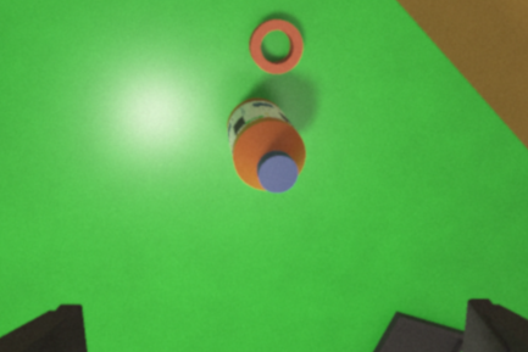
[INFO] lateral move to align with the bottle at column 265, row 146 (cm; positive means right): -0.8
[INFO] lateral move to align with the roll of tape at column 293, row 49 (cm; use signs: + is right): +1.7
[INFO] EE vertical move in image to aim at the roll of tape at column 293, row 49: up
[INFO] range to the roll of tape at column 293, row 49 (cm): 41.1
[INFO] gripper advance to level with the bottle at column 265, row 146 (cm): 22.9
